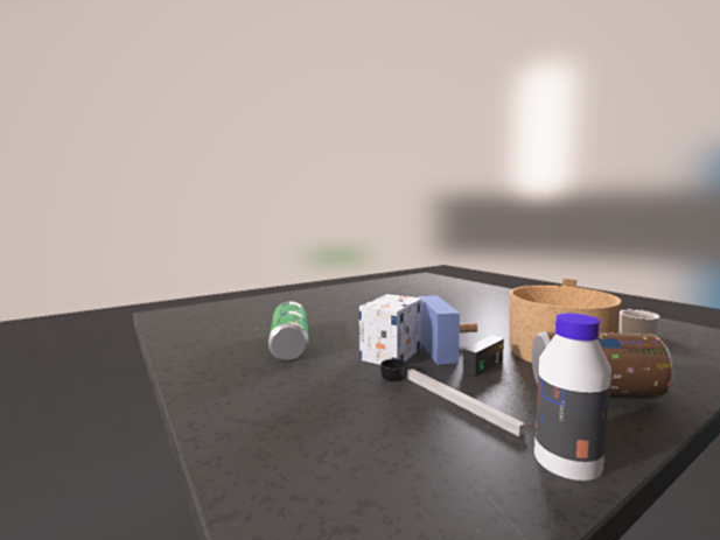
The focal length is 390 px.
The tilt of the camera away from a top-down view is 81°.
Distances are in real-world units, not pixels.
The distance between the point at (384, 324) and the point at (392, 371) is 2.6 inches.
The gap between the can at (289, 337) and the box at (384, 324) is 2.7 inches.
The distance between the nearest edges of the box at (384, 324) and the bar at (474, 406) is 1.2 inches.
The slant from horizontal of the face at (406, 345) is 90°.
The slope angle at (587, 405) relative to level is 90°.
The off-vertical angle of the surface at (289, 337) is 0°.
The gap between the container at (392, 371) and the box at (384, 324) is 0.4 inches.
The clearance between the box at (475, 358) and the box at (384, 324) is 3.1 inches.
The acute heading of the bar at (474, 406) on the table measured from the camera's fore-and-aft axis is 34°.
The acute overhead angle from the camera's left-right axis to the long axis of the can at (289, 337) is 81°.
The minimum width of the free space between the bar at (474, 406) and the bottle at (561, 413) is 0.7 inches.
